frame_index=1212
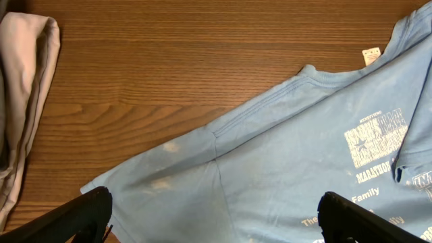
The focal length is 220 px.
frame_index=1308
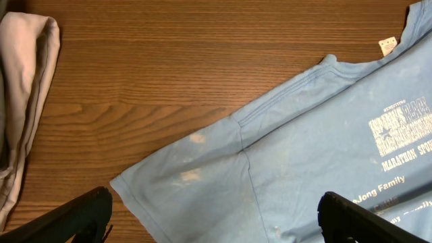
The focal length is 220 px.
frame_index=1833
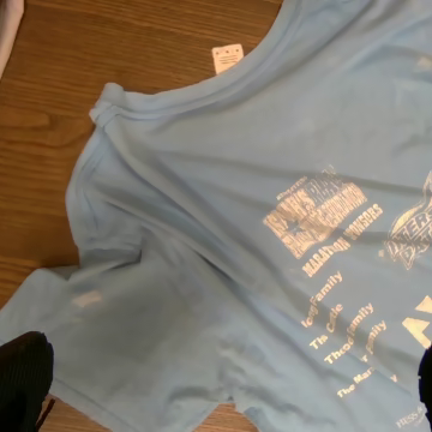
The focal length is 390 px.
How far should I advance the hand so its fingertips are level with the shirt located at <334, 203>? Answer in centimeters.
about 24.7 centimetres
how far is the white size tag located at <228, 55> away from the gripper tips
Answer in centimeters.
about 29.5 centimetres
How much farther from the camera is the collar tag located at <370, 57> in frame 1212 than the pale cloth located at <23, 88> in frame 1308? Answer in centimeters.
6.2 centimetres
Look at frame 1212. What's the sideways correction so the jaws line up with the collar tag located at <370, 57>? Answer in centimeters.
21.9 centimetres right
